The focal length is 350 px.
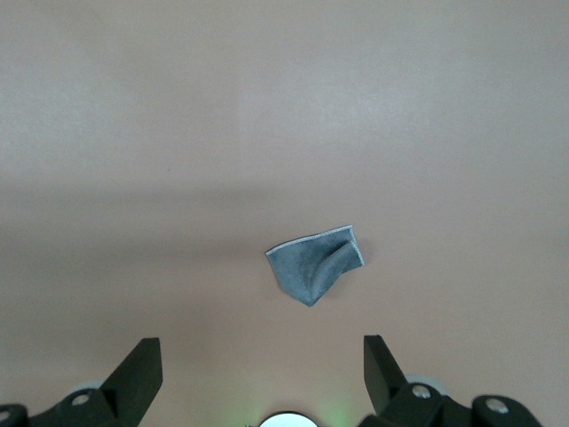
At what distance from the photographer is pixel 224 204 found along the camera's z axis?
2.113 feet

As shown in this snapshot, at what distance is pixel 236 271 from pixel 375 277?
272 mm

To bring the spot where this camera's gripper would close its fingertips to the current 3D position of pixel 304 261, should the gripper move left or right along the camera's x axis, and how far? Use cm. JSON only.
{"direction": "right", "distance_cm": 4.5}

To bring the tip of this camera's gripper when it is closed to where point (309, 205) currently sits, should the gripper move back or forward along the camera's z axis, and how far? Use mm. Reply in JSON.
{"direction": "forward", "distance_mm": 477}

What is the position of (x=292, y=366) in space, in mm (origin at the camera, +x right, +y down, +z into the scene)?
(13, 315, 715)

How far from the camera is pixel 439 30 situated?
570mm

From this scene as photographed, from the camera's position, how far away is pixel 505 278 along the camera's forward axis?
26.01 inches

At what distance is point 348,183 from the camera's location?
63.0 cm

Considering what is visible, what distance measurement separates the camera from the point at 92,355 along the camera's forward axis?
0.718 metres

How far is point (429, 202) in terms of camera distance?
0.633 m

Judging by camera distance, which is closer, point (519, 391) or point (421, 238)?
point (421, 238)

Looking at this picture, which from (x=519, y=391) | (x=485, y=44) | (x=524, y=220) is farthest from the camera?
(x=519, y=391)

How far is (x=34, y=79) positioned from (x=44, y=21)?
0.321ft

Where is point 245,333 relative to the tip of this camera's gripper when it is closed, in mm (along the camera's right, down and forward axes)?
(-72, 181, 536)

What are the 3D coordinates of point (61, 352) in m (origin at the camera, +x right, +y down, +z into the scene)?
(-0.475, 0.291, 0.719)

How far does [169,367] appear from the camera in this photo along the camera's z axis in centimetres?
72.1

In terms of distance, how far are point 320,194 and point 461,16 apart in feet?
1.235

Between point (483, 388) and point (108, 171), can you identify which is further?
point (483, 388)

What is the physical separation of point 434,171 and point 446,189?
0.135 ft

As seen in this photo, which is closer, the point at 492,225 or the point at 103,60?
the point at 103,60

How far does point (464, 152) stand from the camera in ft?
2.008

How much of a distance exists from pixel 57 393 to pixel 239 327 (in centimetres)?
43.7

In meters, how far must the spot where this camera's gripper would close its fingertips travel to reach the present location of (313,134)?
0.496

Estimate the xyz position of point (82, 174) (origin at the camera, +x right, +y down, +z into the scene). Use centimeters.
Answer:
(-38.1, -7.5, 63.6)

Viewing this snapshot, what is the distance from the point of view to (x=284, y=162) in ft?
2.049

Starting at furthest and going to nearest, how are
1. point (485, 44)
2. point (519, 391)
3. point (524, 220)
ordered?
1. point (519, 391)
2. point (524, 220)
3. point (485, 44)

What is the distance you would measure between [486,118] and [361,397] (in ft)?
1.976
